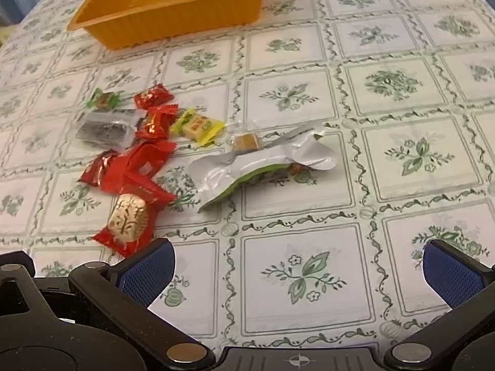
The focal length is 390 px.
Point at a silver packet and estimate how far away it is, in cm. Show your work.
Position in the image: (215, 174)
Edges: (195, 185), (324, 144)
Span in the image = sqrt((324 - 195)^2 + (185 - 144)^2) = 135 px
Actual span ≈ 11.0 cm
Distance from the camera = focal length * actual span / span in the image = 390 * 11.0 / 135 = 31.8 cm
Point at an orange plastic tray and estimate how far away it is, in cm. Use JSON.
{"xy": [141, 9], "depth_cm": 40.1}
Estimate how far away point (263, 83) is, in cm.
38.0
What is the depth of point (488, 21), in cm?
40.9
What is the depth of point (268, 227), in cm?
27.6
